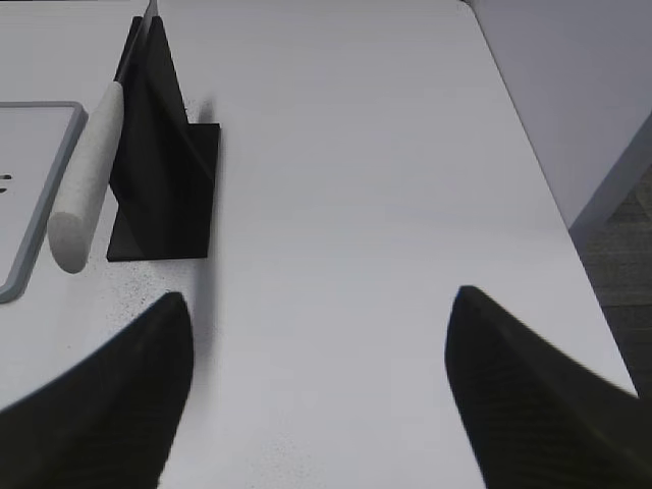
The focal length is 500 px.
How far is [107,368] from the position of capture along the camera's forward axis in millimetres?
84

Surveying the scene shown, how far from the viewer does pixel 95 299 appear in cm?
37.5

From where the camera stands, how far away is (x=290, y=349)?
354mm

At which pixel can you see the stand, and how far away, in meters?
(164, 173), 0.384 meters

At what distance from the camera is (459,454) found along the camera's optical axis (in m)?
0.316

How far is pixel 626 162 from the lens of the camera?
0.356 metres

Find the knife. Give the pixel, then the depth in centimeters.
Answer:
[87,178], 25.7 centimeters

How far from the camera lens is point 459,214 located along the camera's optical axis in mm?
428

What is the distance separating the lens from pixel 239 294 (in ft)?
1.244

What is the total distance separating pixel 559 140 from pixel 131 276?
370mm

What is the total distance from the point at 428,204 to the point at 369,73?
18.3 cm

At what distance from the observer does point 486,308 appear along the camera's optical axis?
105 mm

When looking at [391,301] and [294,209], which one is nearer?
[391,301]

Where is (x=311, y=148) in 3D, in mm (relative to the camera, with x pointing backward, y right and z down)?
(-472, -16, -74)

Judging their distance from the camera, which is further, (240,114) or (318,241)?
(240,114)

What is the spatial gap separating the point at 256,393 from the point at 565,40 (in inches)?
14.58

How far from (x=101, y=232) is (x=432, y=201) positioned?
27.9cm

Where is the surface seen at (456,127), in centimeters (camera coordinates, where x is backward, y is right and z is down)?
(-49.2, 12.6, -9.6)

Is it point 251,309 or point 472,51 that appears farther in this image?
point 472,51
